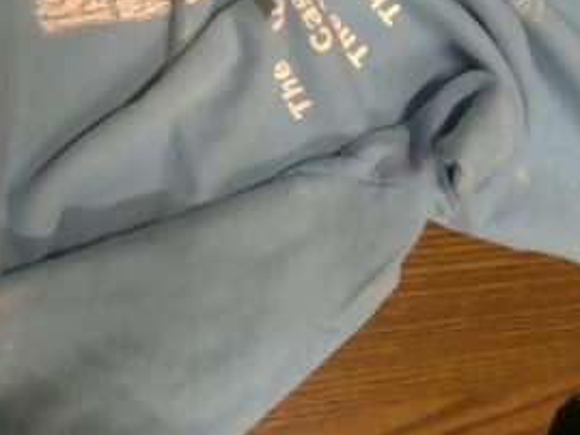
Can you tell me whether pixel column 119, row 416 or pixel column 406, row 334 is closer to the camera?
The closer one is pixel column 119, row 416.
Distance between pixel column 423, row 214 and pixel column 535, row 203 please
My estimate is 52 millimetres.
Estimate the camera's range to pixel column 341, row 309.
It's 261 millimetres away.
